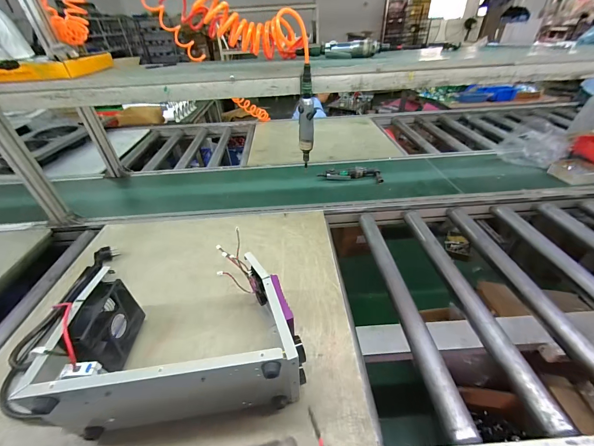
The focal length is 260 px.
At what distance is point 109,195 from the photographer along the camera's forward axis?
108.8cm

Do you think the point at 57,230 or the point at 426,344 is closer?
the point at 426,344

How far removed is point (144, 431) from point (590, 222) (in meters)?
1.47

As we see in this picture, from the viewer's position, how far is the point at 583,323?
2.654 ft

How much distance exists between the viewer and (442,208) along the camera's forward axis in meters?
0.88

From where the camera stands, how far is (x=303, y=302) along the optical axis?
578 millimetres

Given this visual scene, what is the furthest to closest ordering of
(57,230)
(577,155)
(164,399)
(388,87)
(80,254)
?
(577,155)
(57,230)
(80,254)
(388,87)
(164,399)

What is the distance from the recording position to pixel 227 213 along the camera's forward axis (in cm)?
86.8

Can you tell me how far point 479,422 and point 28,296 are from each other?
140.8cm

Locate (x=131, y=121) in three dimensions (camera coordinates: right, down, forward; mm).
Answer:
(-1101, -675, 1732)

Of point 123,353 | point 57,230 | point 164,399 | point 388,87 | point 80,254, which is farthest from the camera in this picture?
point 57,230

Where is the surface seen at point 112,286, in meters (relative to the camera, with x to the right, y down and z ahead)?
(-0.329, 0.113, 0.466)

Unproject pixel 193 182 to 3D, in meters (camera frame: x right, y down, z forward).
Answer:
(-0.458, -0.181, 1.158)

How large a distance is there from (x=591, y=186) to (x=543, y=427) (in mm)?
919

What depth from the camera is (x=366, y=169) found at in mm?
1005

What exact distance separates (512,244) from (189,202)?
167.7 cm

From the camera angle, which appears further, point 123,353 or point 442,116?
point 442,116

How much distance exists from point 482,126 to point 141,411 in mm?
1962

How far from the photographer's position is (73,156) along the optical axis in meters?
1.34

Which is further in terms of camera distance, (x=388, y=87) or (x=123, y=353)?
(x=388, y=87)

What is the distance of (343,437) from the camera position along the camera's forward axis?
389mm

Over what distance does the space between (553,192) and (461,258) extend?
918 mm

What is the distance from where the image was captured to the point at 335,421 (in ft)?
1.33
